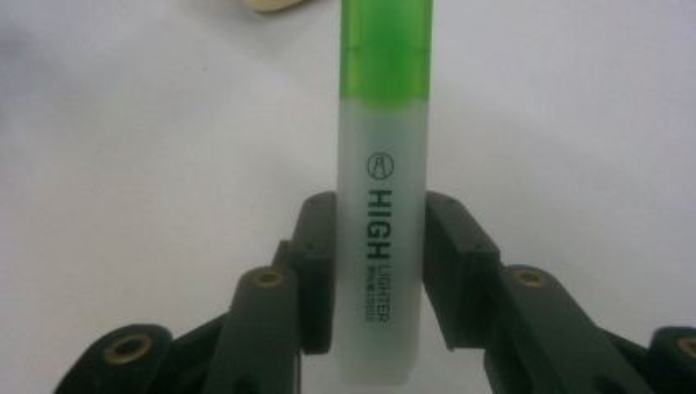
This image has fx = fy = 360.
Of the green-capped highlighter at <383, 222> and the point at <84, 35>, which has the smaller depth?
the green-capped highlighter at <383, 222>
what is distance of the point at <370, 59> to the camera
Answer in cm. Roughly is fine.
approx. 8 centimeters
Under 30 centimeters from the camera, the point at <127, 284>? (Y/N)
Y
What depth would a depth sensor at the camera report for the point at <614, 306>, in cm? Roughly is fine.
approx. 17 centimeters
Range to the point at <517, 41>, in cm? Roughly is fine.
approx. 24 centimeters
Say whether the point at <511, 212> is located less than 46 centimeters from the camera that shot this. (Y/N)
Y
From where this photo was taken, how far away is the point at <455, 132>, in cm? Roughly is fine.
approx. 21 centimeters
